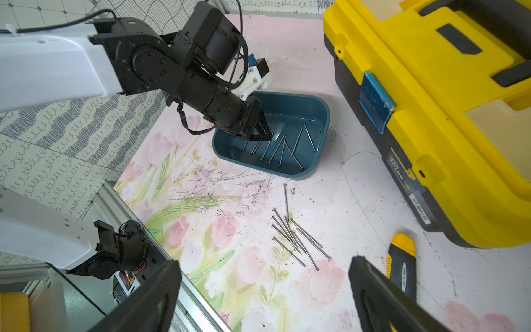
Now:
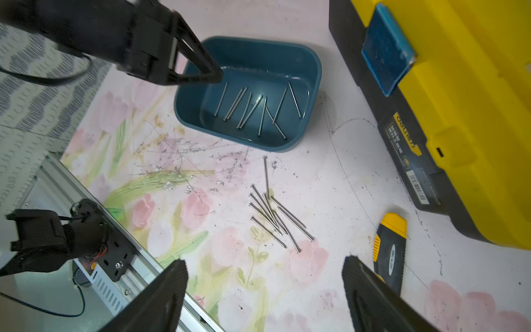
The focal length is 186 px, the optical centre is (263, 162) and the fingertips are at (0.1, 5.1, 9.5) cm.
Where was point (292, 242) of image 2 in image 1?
[310, 261]
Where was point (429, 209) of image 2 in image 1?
[433, 229]
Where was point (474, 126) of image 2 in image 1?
[438, 153]
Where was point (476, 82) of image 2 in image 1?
[432, 124]
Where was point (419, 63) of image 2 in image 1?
[397, 110]
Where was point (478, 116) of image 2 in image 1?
[439, 147]
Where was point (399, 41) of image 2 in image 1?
[382, 95]
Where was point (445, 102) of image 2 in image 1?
[417, 137]
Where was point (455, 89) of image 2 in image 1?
[422, 128]
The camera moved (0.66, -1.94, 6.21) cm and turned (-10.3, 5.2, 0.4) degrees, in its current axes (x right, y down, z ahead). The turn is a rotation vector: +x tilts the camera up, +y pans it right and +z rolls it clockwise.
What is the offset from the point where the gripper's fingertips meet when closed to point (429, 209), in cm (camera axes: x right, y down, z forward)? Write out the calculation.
In image 1: (433, 229)
Lens distortion: small
With the camera's turn undone = (433, 229) rotated by (10.3, -5.2, -0.4) degrees = (398, 189)
Shift in x = 398 - 429 = -31 px
Pixels from centre = 398 - 263 = 135 px
Depth = (focal length * move right - pixels from centre * move ahead) / shift = (186 * 0.66 - 135 * 6.21) / (-31) = (122.76 - 838.35) / (-31) = -715.59 / (-31) = 23.1 cm
Right of the camera ≈ 20.7 cm
Down from the camera ≈ 5.5 cm
Offset = (right, down, depth) - fingertips = (20.7, 5.5, 23.1) - (0.1, 5.1, 9.5) = (20.6, 0.4, 13.6) cm
Is that point where the fingertips would close? no
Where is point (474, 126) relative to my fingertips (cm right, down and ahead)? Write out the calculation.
In image 1: (438, 153)
Lens distortion: small
With the camera's turn undone = (438, 153) rotated by (10.3, -5.2, -0.4) degrees = (412, 120)
Shift in x = 412 - 474 = -62 px
Pixels from centre = 412 - 263 = 149 px
Depth = (focal length * move right - pixels from centre * move ahead) / shift = (186 * 0.66 - 149 * 6.21) / (-62) = (122.76 - 925.29) / (-62) = -802.53 / (-62) = 12.9 cm
Right of the camera ≈ 14.7 cm
Down from the camera ≈ -2.3 cm
Offset = (right, down, depth) - fingertips = (14.7, -2.3, 12.9) - (0.1, 5.1, 9.5) = (14.6, -7.4, 3.4) cm
Is that point where the fingertips would close? no
